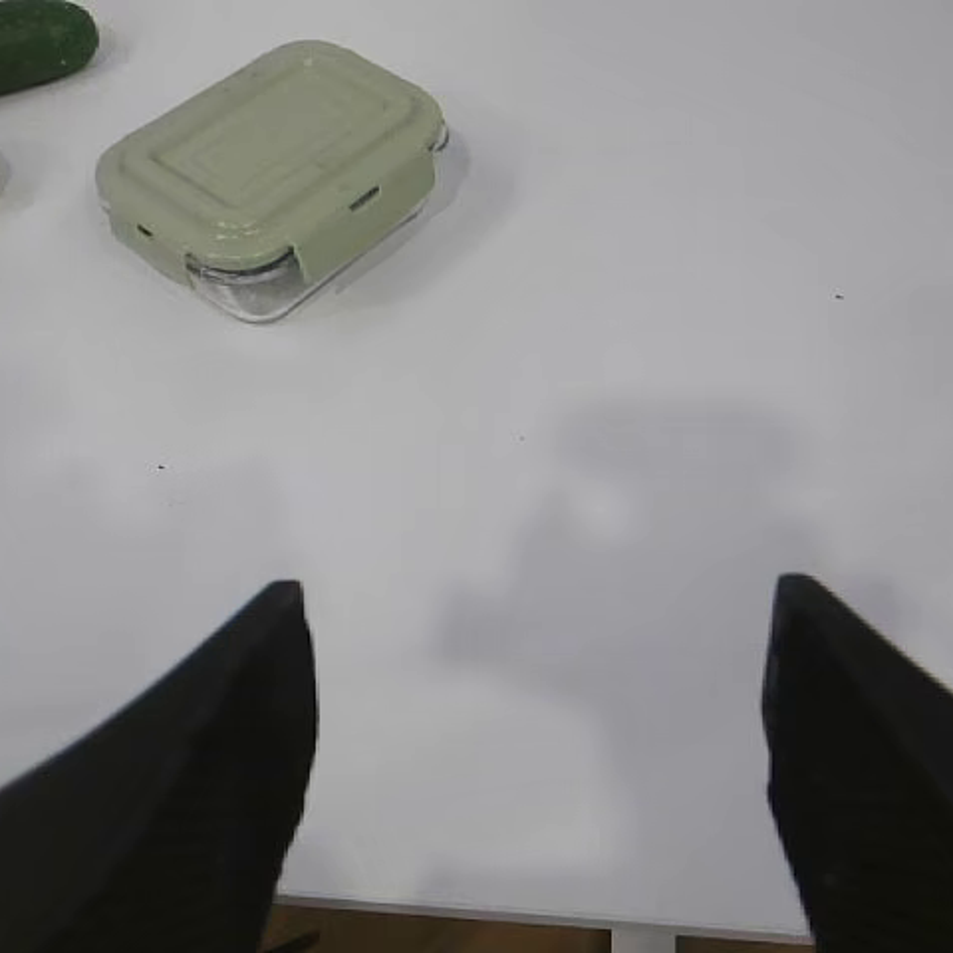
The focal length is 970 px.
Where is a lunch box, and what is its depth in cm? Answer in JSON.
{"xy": [274, 177], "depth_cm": 41.1}
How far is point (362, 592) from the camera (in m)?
0.37
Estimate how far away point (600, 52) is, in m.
0.58
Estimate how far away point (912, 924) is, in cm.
7.8
